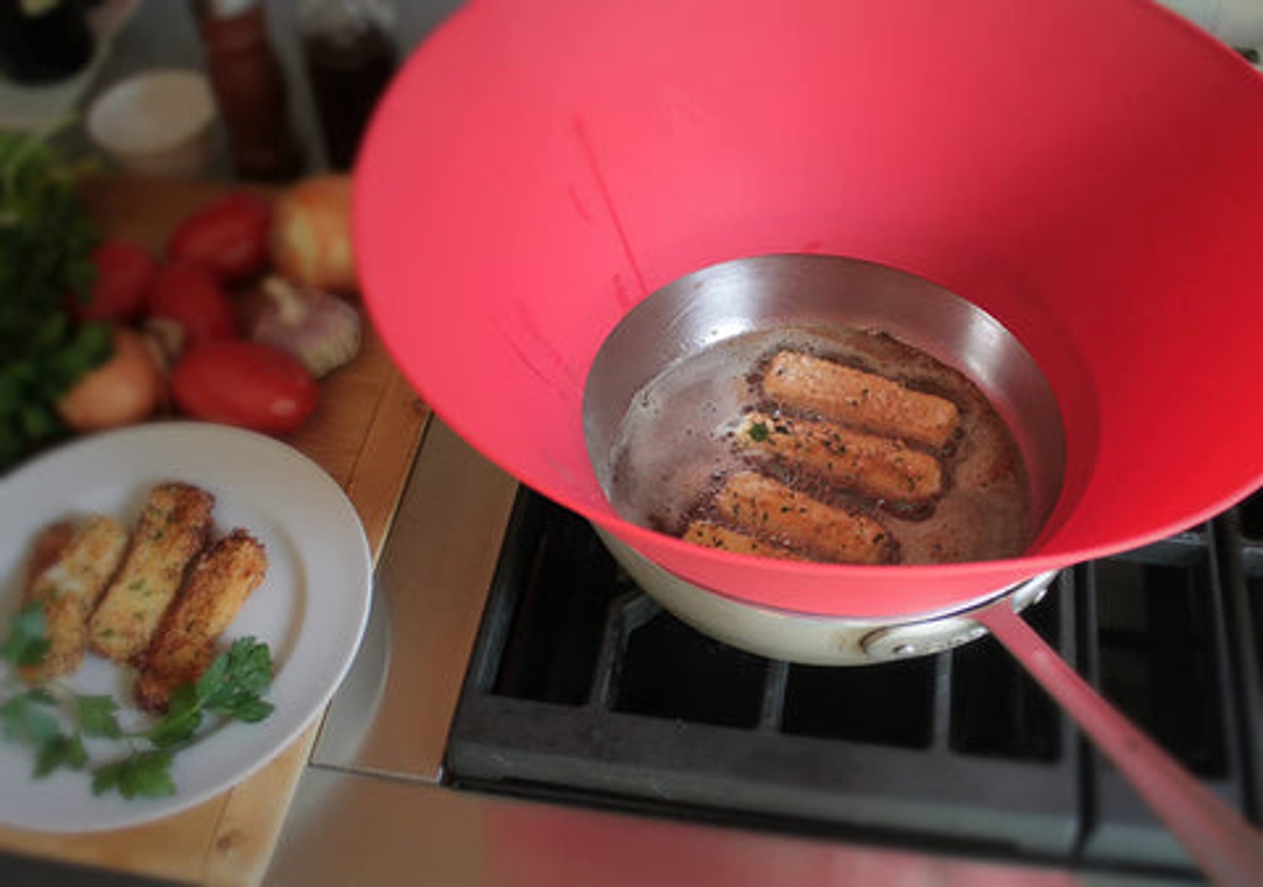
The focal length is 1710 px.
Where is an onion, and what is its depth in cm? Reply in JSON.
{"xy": [314, 235], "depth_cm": 93.4}
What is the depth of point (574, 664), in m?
0.809
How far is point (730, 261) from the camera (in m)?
0.883
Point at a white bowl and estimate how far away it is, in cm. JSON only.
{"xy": [156, 122], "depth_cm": 108.1}
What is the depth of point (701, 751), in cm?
73.3
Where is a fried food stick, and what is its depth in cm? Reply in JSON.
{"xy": [845, 456], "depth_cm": 83.5}
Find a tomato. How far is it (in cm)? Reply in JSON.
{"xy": [243, 385], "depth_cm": 86.6}
